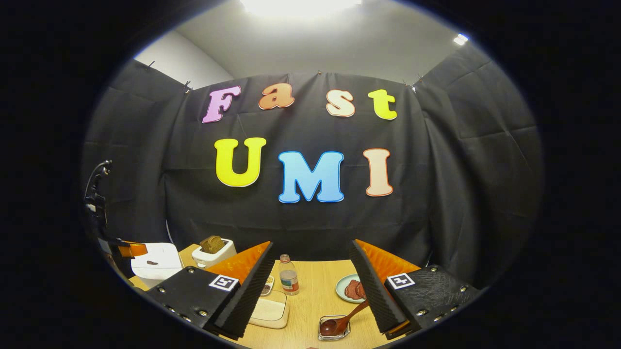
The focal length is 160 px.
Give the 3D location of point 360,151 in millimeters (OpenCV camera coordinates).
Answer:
(274, -162, 846)

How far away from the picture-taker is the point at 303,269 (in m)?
0.606

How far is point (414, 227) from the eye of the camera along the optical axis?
29.08 inches

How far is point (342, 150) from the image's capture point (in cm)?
84.7

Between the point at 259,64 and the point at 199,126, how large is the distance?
5.631 feet

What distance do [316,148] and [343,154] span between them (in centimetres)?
15.4

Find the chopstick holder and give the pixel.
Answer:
(345, 333)

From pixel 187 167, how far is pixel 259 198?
1.781 feet

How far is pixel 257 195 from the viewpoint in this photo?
2.667ft

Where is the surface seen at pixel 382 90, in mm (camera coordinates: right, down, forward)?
(524, -736, 911)

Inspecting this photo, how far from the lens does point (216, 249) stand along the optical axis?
482 millimetres

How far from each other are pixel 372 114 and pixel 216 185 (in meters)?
1.090

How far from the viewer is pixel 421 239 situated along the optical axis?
27.75 inches

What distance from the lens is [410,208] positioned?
2.515 feet

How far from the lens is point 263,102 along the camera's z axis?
0.853 m

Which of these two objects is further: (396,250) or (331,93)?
(331,93)
